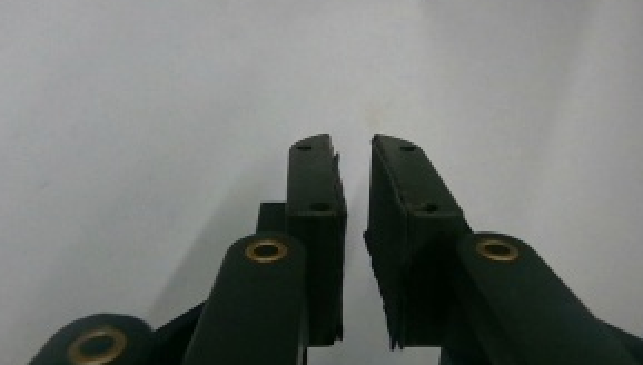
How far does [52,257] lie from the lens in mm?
111

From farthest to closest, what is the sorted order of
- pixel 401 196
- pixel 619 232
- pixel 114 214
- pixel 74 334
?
pixel 619 232 > pixel 114 214 > pixel 401 196 > pixel 74 334

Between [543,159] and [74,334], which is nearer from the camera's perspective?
[74,334]

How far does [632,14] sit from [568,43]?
0.035m

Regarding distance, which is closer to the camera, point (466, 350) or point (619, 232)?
point (466, 350)

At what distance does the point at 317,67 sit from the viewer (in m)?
0.146

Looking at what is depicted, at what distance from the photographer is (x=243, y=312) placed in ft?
0.206

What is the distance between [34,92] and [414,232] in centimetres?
10.8

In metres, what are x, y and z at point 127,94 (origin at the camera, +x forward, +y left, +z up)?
(0.132, 0.053, 0.024)

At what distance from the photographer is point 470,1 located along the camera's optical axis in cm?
16.9

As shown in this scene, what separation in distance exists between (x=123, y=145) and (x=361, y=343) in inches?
3.09

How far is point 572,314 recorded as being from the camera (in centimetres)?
6.1

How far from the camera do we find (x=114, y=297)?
4.31 inches

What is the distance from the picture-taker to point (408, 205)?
82 mm

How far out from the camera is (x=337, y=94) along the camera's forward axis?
0.144m

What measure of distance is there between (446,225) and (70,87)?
10.6 centimetres

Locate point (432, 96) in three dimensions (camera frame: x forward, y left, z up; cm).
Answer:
(14.9, -3.4, 2.6)

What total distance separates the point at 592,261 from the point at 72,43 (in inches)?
6.23

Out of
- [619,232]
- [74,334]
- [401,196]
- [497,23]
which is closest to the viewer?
[74,334]

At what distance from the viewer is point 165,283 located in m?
0.113

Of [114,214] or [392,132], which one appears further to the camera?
[392,132]

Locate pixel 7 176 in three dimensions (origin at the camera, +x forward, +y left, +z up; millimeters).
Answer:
(117, 76, 1)

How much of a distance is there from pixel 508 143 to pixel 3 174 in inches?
5.43
